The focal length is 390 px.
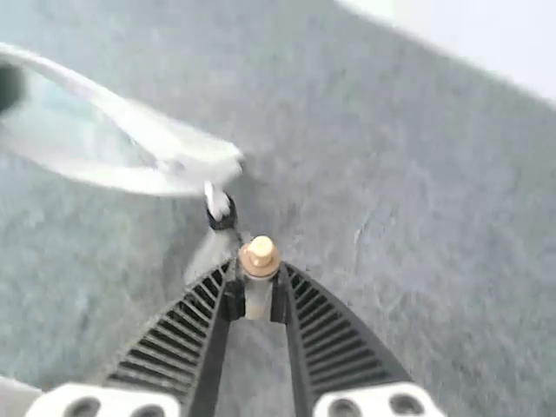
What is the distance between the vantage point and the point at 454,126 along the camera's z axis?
1.365ft

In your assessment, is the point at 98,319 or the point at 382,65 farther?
the point at 382,65

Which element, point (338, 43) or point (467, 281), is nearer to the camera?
point (467, 281)

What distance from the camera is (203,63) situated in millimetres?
468

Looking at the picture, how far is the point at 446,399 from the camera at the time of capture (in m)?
0.286

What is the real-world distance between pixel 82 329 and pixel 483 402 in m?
0.309

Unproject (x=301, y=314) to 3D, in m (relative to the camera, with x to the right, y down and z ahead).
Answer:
(0.004, 0.030, 0.112)

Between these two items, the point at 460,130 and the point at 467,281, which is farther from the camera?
the point at 460,130

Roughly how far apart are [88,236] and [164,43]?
26.6 centimetres

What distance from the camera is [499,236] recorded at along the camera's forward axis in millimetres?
351

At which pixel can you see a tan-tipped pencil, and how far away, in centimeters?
(258, 261), 12.2 centimeters

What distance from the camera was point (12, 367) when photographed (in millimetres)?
298

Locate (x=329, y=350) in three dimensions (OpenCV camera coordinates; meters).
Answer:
(0.010, 0.034, 0.095)

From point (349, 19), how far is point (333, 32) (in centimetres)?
3.1

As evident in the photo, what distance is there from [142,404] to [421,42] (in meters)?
0.491

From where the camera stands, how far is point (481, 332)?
0.309 metres

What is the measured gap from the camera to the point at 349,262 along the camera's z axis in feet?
1.110

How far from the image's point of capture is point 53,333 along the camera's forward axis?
0.312 meters
